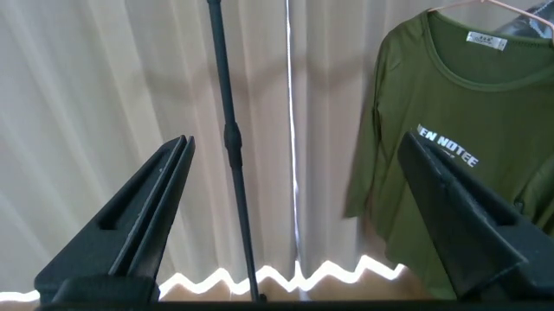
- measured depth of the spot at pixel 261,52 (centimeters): 61.8
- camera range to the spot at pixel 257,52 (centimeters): 61.7
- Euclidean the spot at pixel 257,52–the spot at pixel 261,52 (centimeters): 0.9
